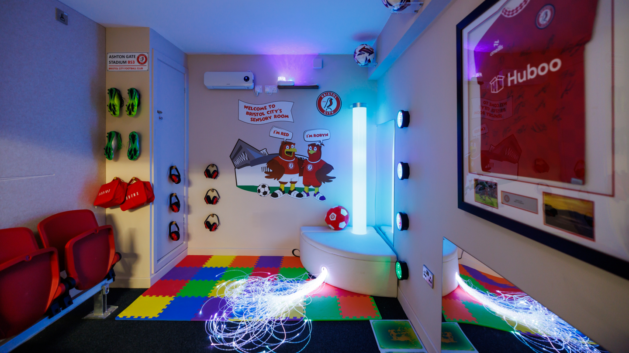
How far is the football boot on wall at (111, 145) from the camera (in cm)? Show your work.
Opposite edges: (115, 131), (109, 160)
Actual size ≈ 29.1 cm
Apparent size = √((115 - 109)² + (160 - 131)²) = 30 px
Focal length ≈ 240 px
Distance from the camera = focal length × actual size / apparent size = 240 × 29.1 / 30 = 232.8 cm
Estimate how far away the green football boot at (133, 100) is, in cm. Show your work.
Opposite edges: (134, 87), (131, 116)
Actual size ≈ 28.7 cm
Apparent size = √((134 - 131)² + (116 - 87)²) = 29 px
Distance from the camera = focal length × actual size / apparent size = 240 × 28.7 / 29 = 237.5 cm
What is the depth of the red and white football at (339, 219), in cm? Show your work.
Opposite edges: (325, 218), (349, 218)
Actual size ≈ 30.0 cm
Apparent size = 349 - 325 = 24 px
Distance from the camera = focal length × actual size / apparent size = 240 × 30.0 / 24 = 300.0 cm
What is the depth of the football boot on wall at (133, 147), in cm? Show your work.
Opposite edges: (134, 131), (132, 160)
Actual size ≈ 29.3 cm
Apparent size = √((134 - 132)² + (160 - 131)²) = 29 px
Distance from the camera = focal length × actual size / apparent size = 240 × 29.3 / 29 = 242.5 cm
